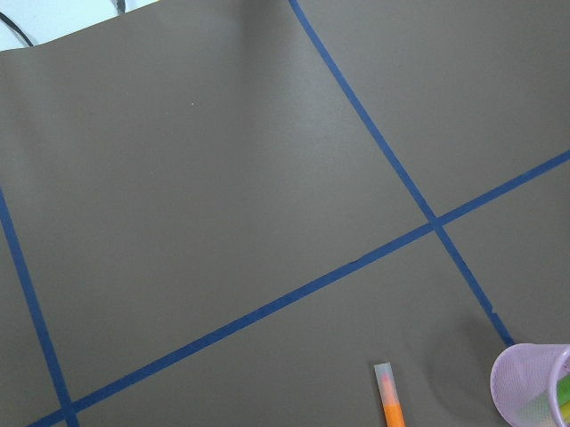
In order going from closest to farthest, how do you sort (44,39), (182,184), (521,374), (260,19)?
1. (521,374)
2. (182,184)
3. (260,19)
4. (44,39)

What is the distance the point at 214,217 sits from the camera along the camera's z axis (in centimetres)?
43.6

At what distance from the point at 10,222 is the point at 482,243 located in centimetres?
49.4

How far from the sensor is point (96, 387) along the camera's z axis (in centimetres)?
38.5

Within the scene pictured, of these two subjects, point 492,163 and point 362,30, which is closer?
point 492,163

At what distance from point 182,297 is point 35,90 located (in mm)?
298

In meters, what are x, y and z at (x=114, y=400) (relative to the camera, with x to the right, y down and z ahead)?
(-0.158, 0.172, 0.382)

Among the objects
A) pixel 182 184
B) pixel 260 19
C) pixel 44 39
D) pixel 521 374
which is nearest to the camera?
pixel 521 374

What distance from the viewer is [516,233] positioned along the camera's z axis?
441mm

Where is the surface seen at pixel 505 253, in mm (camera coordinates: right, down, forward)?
(232, 41, 434)

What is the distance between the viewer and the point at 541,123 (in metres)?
0.48

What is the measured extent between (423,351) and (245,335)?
0.571 ft

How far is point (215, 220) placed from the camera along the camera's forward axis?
1.428ft

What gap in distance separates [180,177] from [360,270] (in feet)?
0.71

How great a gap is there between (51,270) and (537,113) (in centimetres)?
56.5

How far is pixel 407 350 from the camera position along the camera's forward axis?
403 millimetres

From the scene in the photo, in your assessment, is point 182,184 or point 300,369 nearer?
point 300,369

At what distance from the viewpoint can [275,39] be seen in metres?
0.50

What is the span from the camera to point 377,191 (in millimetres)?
450

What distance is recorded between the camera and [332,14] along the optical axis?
1.694 ft

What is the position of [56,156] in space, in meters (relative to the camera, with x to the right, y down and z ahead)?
(-0.249, -0.065, 0.451)

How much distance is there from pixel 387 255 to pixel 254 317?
151 millimetres

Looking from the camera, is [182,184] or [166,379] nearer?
[166,379]
